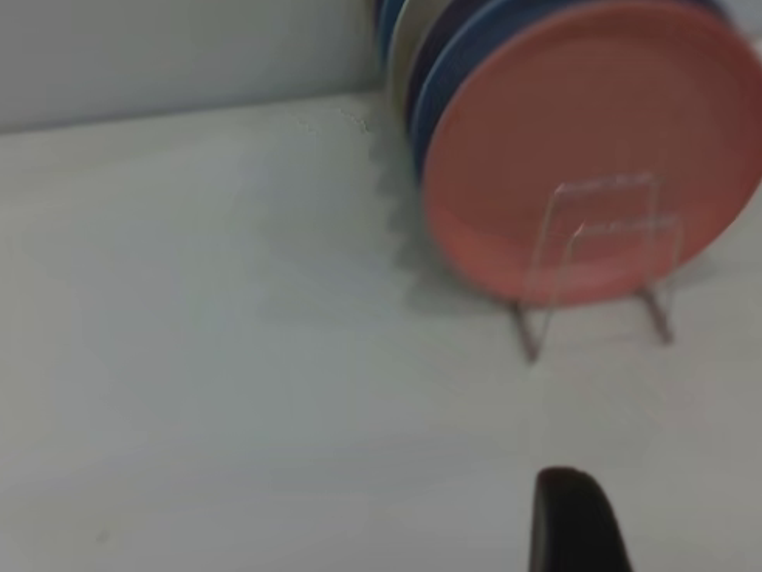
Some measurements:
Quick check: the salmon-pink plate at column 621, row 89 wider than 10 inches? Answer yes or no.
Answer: no
